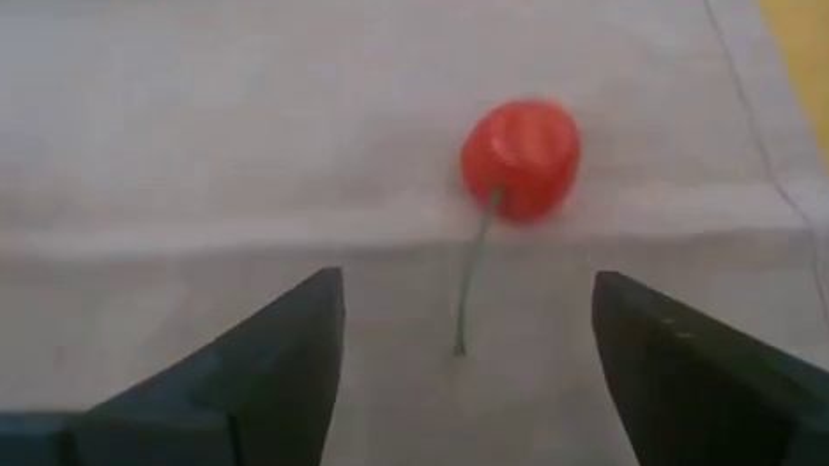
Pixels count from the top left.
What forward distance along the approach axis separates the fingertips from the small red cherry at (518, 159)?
17 millimeters
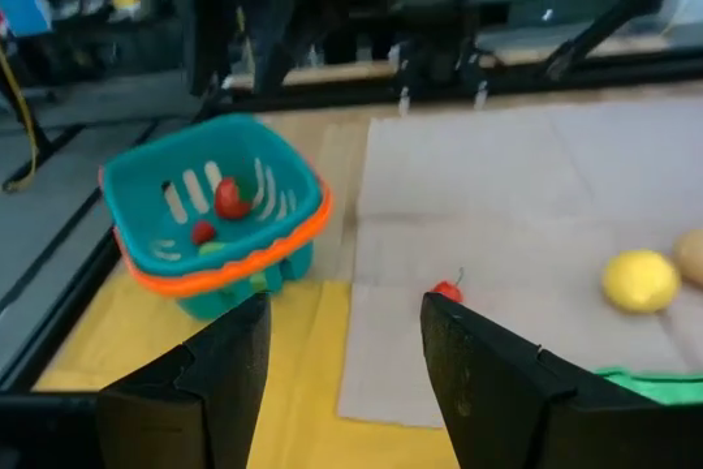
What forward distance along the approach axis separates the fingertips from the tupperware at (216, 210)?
351 millimeters
